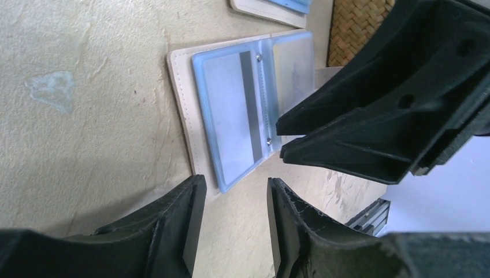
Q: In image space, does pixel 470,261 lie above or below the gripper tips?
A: below
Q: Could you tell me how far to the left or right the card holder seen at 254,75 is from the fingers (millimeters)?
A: right 12 mm
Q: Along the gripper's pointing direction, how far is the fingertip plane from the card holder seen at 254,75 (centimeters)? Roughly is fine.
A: 8 cm
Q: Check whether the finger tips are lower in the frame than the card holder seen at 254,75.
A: yes
